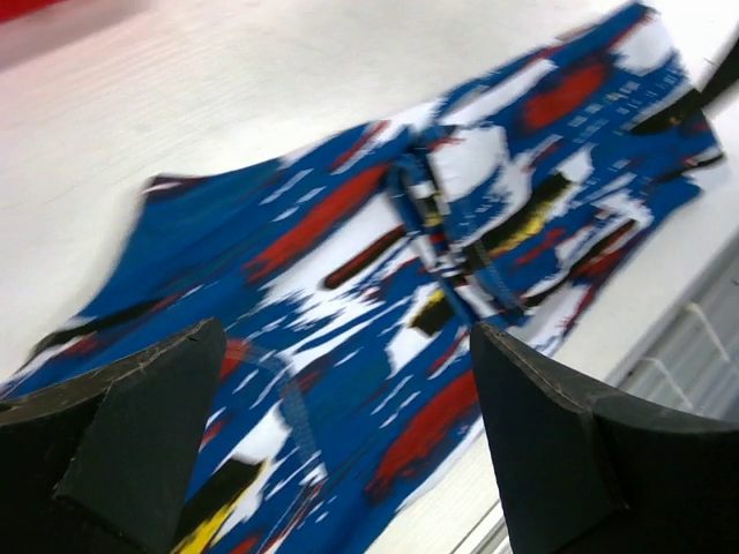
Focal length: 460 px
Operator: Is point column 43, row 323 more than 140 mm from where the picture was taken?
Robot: yes
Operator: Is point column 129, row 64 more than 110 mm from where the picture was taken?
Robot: yes
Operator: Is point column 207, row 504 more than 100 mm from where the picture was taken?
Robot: yes
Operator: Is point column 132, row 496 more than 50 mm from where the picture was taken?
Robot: yes
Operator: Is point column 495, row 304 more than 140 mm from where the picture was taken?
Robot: yes
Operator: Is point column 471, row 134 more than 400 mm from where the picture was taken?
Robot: no
